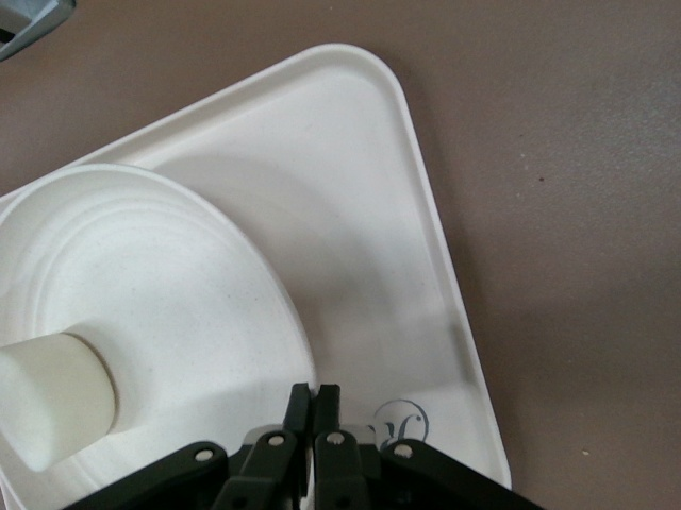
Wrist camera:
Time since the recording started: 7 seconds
### Compare the spot at pixel (613, 321) with the spot at pixel (81, 153): which one is closer to the camera?
The spot at pixel (613, 321)

### Checking: how far is the spot at pixel (63, 344) from my camera right now in cm? Round it.
19 cm

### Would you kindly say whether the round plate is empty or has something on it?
The round plate has a pale, rounded object on it.

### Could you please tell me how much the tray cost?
I can't tell from the photo.

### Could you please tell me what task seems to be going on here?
The gripper seems to be handling items on a tray, perhaps picking up or placing something on the plate.

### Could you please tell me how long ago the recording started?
7 seconds ago

### depth from camera for the plate near (160, 276)
Report lengths in cm. Round it.
18 cm

### Give me the range from the camera to the spot near (53, 398). Report lengths in cm. Round it.
17 cm

